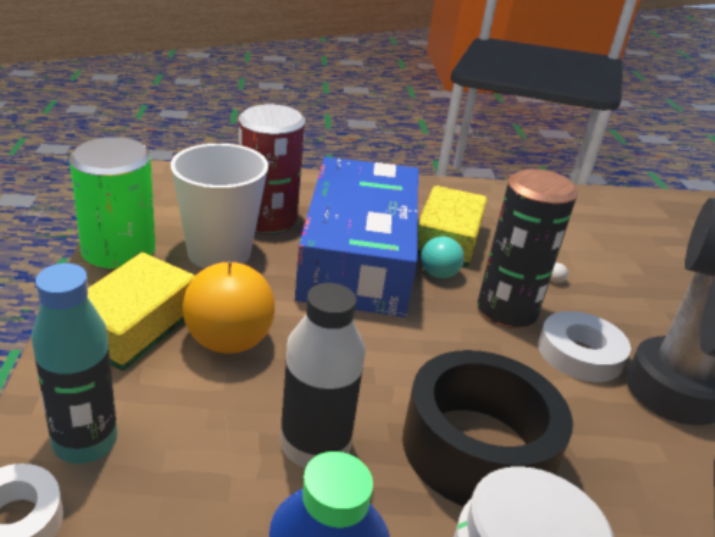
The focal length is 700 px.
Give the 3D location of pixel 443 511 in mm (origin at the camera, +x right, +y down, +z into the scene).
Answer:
(54, 158, 477)

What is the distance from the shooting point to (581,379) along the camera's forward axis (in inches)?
23.67

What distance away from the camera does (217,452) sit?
1.598 feet

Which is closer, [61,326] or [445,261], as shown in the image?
[61,326]

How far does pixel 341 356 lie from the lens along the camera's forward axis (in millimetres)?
438

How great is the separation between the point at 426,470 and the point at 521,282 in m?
0.199

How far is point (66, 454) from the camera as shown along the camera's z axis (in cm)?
45.6

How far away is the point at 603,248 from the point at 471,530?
512mm

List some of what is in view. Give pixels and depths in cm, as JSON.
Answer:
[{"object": "sponge", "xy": [140, 305], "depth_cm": 54.4}, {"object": "bottle", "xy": [328, 536], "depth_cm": 31.2}]

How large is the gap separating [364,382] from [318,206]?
7.21 inches

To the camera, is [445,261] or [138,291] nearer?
[138,291]

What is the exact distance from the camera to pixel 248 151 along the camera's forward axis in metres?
0.665

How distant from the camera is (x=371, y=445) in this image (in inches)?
20.21

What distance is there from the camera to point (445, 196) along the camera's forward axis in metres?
0.755

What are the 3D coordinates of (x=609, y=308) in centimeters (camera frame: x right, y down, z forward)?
(22.8, 3.6, 68.9)

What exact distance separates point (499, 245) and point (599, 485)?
198 mm

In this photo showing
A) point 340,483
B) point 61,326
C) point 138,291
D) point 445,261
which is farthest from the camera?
point 445,261

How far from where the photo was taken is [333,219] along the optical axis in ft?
2.121
